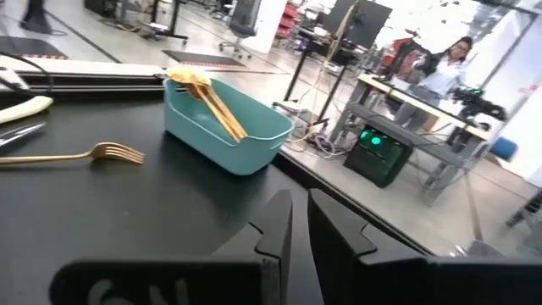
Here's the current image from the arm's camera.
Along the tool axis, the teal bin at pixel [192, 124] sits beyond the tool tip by twelve inches.
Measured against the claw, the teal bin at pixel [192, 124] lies left.
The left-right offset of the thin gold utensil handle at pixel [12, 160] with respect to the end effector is eleven inches to the left.
